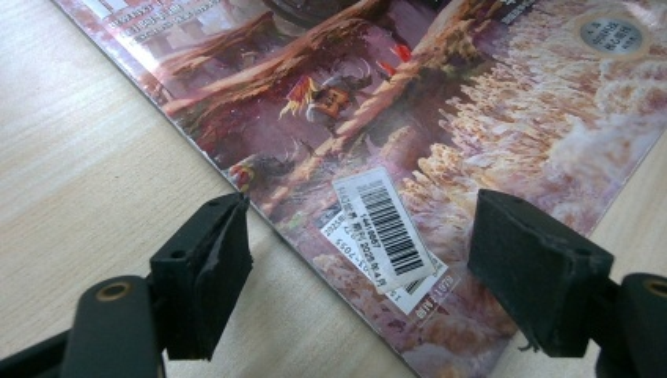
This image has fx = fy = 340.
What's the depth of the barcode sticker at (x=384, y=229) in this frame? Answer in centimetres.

10.7

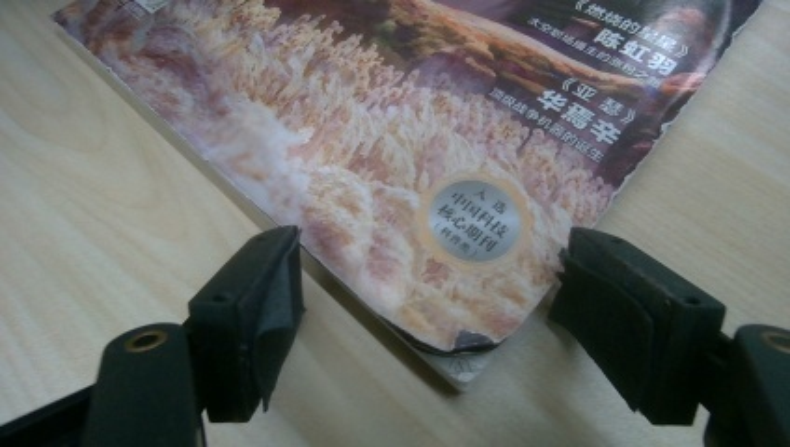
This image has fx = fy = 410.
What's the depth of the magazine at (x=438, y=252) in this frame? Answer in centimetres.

11.6

